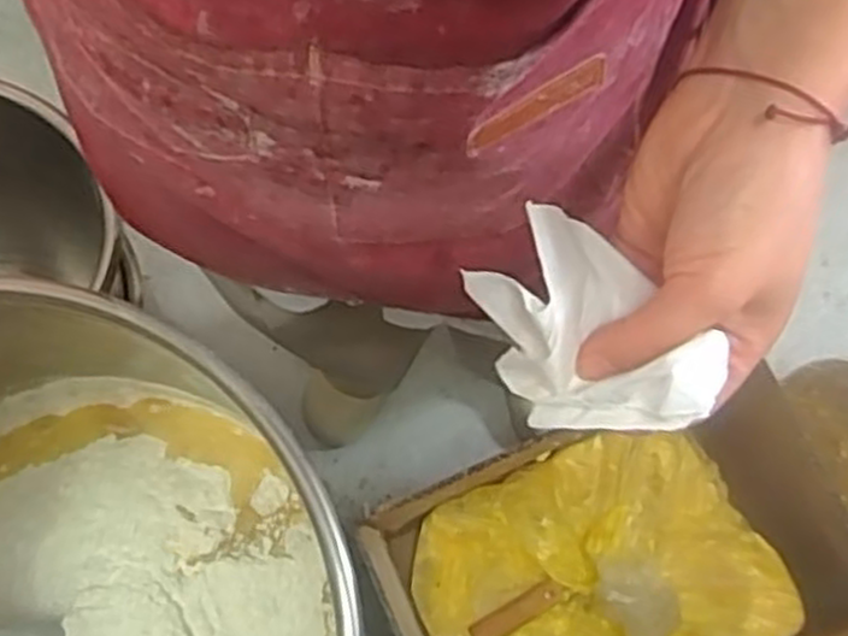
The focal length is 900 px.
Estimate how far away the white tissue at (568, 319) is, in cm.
30.2
